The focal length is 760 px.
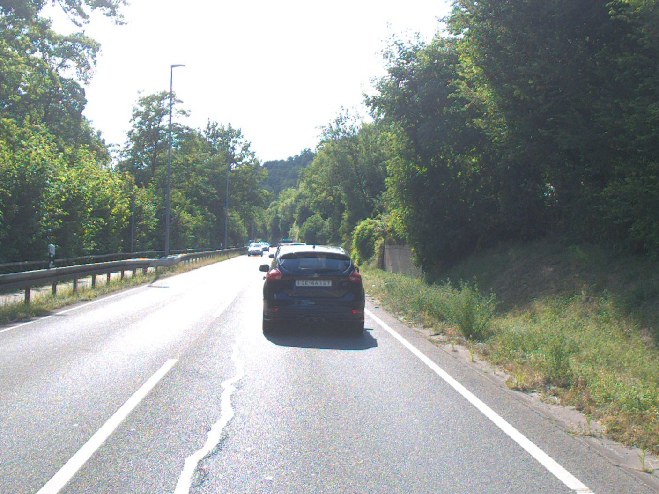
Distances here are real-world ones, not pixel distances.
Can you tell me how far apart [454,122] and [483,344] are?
1292 centimetres

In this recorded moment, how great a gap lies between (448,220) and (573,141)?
10.2 meters

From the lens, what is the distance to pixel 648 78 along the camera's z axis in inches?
445

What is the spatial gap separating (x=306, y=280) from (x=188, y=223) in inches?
2252

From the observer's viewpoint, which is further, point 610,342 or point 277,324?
point 277,324

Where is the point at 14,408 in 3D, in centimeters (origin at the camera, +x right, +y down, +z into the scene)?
(-283, 138, 674)

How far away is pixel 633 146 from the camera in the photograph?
42.1 feet

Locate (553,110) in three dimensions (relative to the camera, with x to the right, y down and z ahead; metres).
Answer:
(4.43, -2.57, 15.09)

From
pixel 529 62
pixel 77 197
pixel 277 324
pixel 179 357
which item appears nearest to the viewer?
pixel 179 357

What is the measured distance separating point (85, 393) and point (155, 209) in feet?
153

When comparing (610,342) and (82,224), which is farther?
(82,224)

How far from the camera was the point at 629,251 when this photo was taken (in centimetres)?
1519

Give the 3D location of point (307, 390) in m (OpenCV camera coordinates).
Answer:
(-0.23, 1.42, 7.84)

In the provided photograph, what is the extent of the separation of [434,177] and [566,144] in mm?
10465

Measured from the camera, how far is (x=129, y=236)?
1694 inches

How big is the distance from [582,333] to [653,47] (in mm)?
4208

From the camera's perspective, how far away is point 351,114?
6332 cm

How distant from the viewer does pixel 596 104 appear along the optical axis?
13595 millimetres

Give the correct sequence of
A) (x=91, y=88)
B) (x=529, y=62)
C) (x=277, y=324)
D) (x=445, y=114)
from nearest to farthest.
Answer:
1. (x=277, y=324)
2. (x=529, y=62)
3. (x=445, y=114)
4. (x=91, y=88)

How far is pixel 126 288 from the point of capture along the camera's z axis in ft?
80.0

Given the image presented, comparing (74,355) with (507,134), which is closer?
(74,355)

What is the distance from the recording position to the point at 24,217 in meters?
26.4

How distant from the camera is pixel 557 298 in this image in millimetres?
13802
